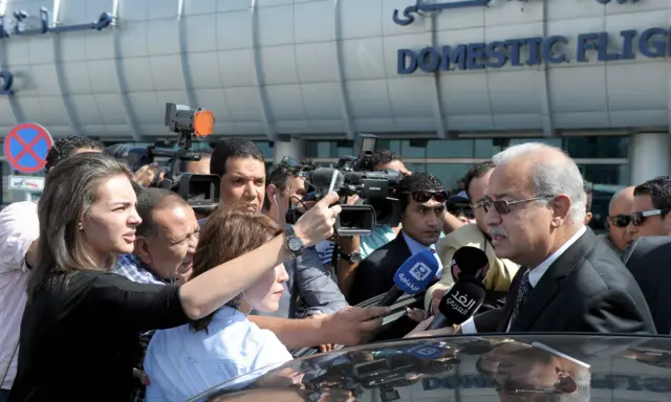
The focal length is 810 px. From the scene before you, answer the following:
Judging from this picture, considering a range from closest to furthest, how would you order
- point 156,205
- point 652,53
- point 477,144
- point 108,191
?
1. point 108,191
2. point 156,205
3. point 652,53
4. point 477,144

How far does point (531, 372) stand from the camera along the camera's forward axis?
1.66 metres

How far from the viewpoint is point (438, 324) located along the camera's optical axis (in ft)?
9.27

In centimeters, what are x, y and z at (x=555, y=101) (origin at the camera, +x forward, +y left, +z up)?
(1673, -454, 207)

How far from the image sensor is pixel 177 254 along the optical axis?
315cm

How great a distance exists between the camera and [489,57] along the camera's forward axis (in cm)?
1688

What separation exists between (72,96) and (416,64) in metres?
10.9

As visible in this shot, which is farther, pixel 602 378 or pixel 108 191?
pixel 108 191

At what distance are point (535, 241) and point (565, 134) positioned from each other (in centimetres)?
1557

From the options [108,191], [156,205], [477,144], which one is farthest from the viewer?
[477,144]

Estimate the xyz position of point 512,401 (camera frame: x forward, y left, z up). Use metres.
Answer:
(1.50, -0.33, -0.37)

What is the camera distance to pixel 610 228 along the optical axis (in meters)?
5.86

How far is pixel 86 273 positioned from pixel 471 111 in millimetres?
15892

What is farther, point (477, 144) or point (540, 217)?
point (477, 144)

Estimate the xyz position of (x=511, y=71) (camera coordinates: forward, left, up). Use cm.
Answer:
(1681, -365, 269)

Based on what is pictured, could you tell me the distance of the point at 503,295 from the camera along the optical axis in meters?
3.46

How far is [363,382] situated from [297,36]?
18.0 meters

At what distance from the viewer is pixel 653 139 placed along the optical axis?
1634 cm

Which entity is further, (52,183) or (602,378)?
(52,183)

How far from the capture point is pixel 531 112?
56.1 feet

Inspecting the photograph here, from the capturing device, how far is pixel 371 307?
2984mm

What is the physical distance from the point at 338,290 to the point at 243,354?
1.77 metres

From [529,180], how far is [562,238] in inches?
8.7
